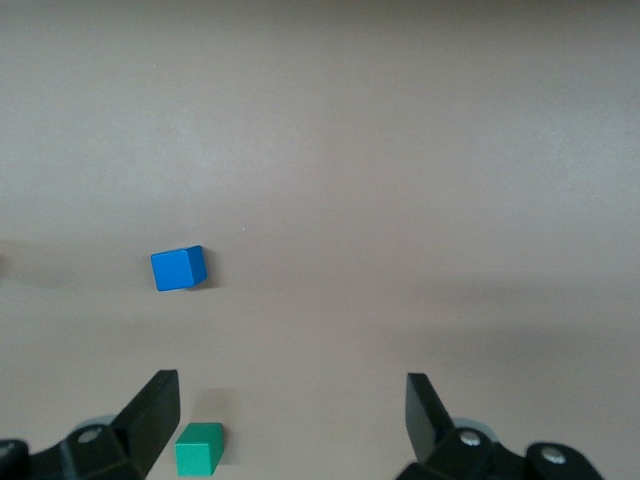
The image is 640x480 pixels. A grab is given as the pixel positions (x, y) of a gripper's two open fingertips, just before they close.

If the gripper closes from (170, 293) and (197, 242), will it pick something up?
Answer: Yes

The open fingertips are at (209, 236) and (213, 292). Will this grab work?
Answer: No

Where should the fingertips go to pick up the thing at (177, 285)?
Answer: [[176, 243], [190, 290]]

